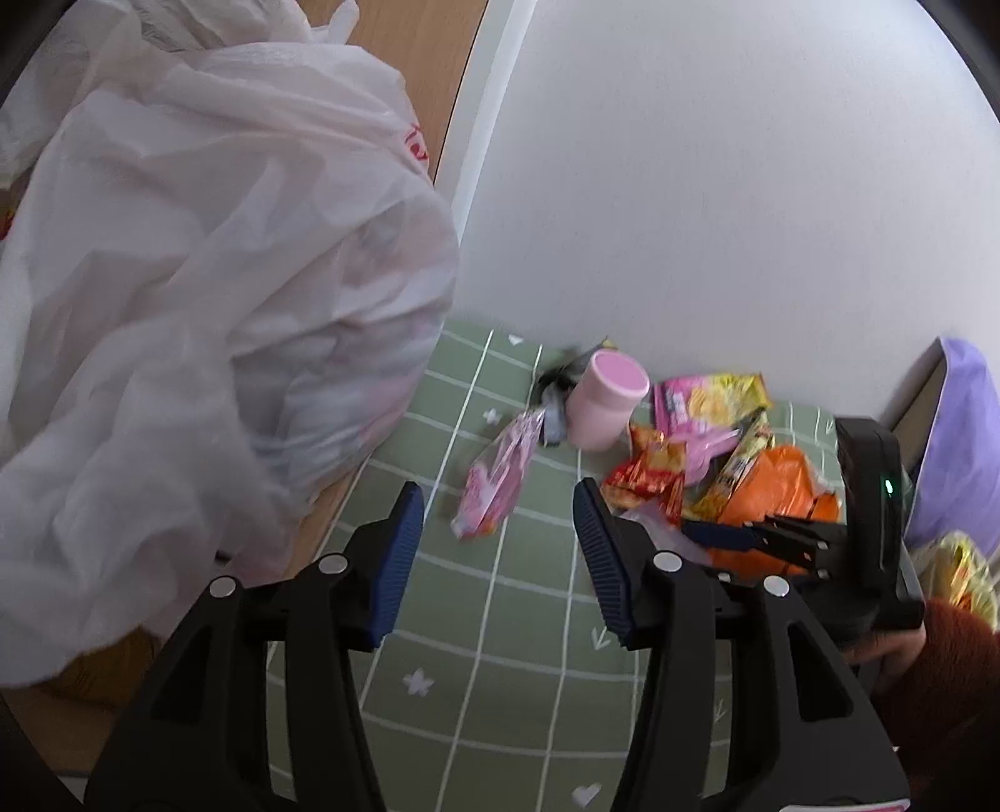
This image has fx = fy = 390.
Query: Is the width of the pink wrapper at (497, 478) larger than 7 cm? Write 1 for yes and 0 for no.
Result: 0
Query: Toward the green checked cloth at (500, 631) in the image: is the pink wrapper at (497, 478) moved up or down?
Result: Down.
